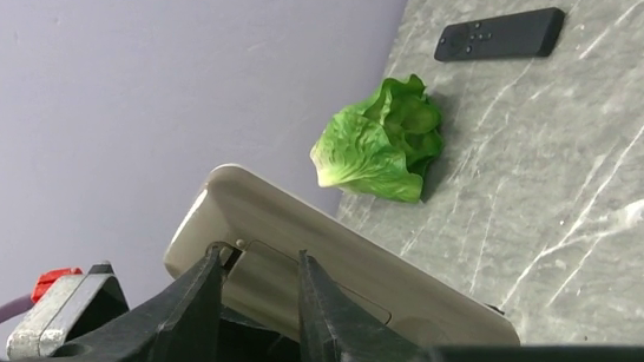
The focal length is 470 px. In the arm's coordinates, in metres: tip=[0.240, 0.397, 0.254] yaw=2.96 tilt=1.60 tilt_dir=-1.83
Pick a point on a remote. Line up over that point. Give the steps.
Remote: at (524, 34)
Spot straight below the gripper: (258, 263)
Gap right in the picture ≈ 0.028 m
Gap up in the picture ≈ 0.284 m
Picture right, in the arm's axes = (cos(yaw), sin(yaw)) = (cos(2.96), sin(2.96)) = (-0.984, 0.181)
Picture up, in the arm's axes = (-sin(yaw), cos(yaw)) = (-0.181, -0.984)
Move = gap right × picture right + gap up × picture up = 0.028 × (-0.984, 0.181) + 0.284 × (-0.181, -0.984) = (-0.079, -0.274) m
Target = tip + move = (0.240, 0.397) + (-0.079, -0.274) = (0.161, 0.123) m
Distance to move = √((-0.079)² + (-0.274)²) = 0.285 m
Lined up to begin with (within 0.02 m)? 0.285 ≥ 0.02, so no
